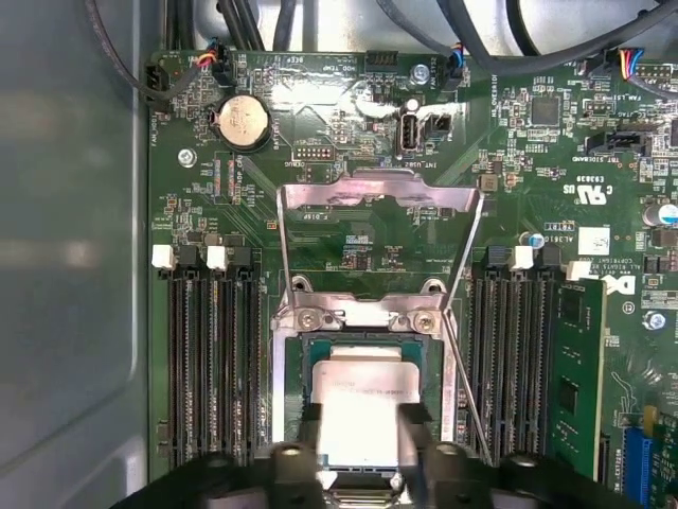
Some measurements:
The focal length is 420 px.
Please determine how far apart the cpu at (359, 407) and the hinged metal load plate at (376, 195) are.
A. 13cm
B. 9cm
B.
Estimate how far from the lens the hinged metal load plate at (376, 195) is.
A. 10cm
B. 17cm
B.
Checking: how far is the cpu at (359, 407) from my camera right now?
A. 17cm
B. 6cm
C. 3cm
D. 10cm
A.
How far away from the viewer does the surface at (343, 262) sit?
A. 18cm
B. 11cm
A.
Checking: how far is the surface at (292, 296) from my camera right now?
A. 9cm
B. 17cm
B.
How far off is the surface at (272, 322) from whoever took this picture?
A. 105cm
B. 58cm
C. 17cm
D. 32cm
C.
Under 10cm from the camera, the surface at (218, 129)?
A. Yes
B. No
B.
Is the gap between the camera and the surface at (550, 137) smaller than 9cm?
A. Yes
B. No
B.
